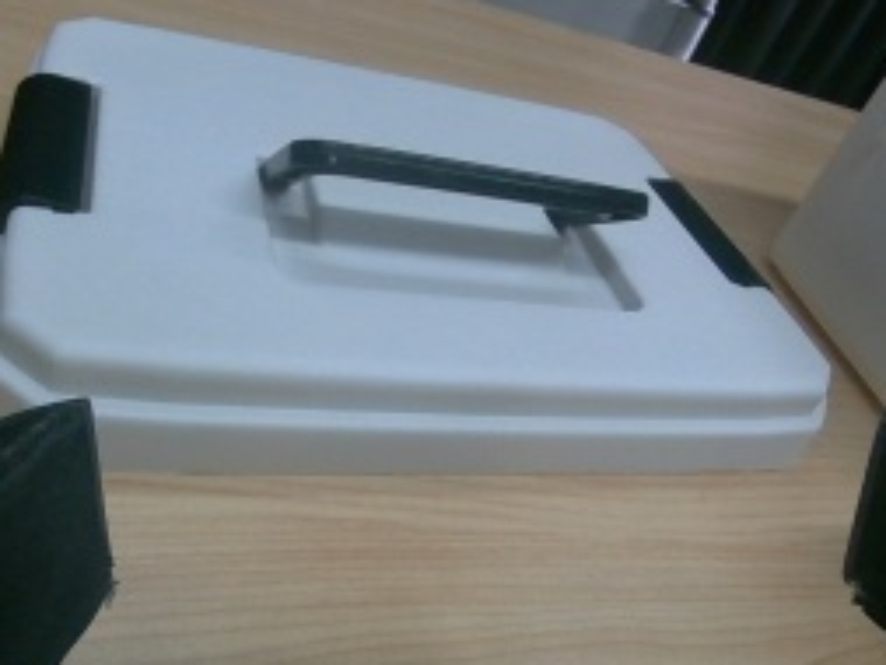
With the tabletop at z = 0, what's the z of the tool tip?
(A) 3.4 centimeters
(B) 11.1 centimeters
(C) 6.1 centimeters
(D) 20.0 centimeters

C

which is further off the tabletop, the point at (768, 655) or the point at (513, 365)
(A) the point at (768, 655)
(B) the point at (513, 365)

B

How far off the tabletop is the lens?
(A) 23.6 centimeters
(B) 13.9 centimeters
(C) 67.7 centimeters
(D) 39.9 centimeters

B

